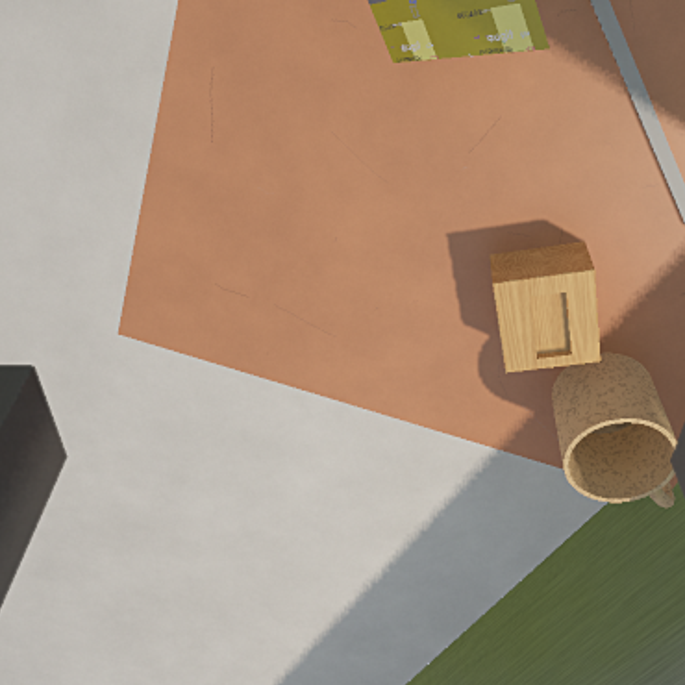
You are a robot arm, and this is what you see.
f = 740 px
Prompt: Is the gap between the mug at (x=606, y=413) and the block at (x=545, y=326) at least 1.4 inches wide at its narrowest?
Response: Nope.

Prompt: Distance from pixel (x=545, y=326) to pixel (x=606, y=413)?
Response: 2.7 inches.

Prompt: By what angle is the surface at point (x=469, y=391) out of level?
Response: 0°.

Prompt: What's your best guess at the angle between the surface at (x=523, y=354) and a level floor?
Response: 0°.

